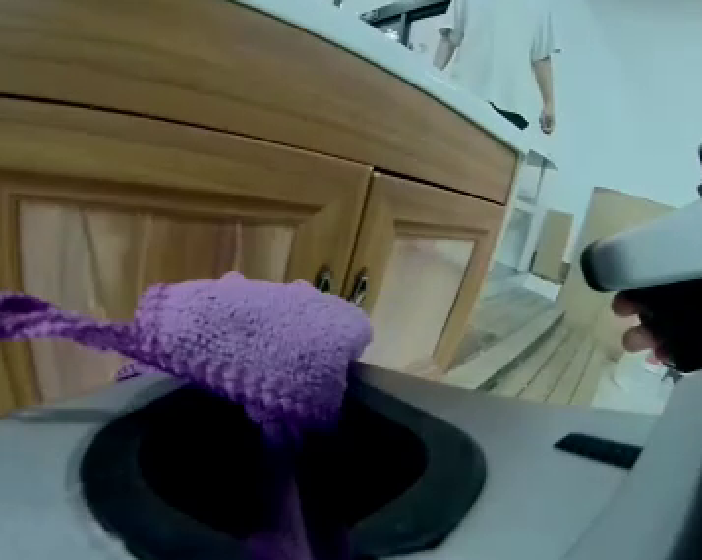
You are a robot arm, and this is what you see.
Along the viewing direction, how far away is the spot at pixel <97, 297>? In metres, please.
0.134

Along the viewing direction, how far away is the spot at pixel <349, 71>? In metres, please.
0.166

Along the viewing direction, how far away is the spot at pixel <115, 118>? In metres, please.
0.096

